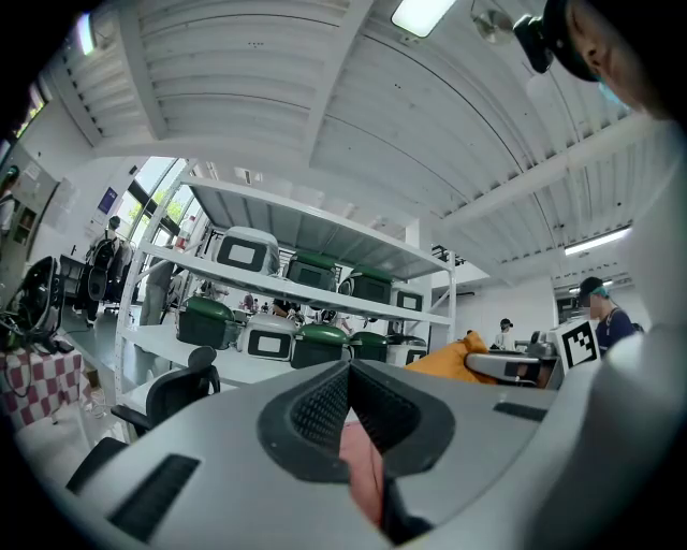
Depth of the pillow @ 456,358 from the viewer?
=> 19.2 cm.
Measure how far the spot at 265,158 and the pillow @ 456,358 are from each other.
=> 189.9 cm.
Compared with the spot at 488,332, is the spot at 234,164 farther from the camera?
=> No.
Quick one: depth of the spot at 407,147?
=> 121.6 cm.
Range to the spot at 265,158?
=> 127.5 cm.
